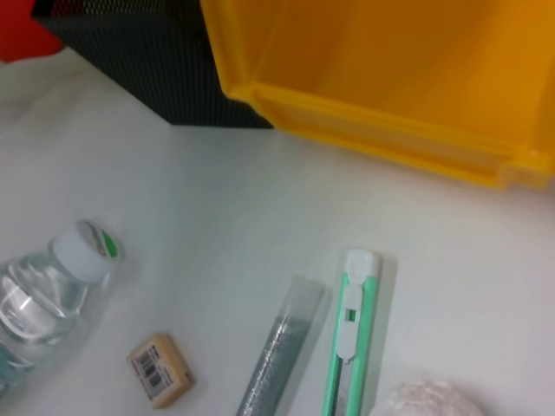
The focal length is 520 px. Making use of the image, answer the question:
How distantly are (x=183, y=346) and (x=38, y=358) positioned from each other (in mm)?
89

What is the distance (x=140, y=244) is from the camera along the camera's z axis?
0.300 metres

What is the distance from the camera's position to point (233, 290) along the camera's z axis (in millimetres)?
270

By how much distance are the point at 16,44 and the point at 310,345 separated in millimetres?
280

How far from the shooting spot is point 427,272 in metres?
0.238

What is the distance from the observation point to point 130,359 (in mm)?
270

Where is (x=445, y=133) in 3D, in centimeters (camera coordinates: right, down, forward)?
(6.0, -2.8, 19.4)

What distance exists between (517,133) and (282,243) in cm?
12.2

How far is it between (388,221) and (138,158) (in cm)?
15.9

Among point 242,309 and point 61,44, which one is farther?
point 61,44

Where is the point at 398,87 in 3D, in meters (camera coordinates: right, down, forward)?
(0.058, -0.062, 0.266)

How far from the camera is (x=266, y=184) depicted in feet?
0.926

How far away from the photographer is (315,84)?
0.910ft

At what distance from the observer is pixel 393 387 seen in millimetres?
229

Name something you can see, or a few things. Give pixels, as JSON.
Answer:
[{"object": "black mesh pen holder", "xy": [148, 61]}]

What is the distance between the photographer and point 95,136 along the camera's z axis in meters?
0.339

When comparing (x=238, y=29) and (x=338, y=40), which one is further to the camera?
(x=338, y=40)
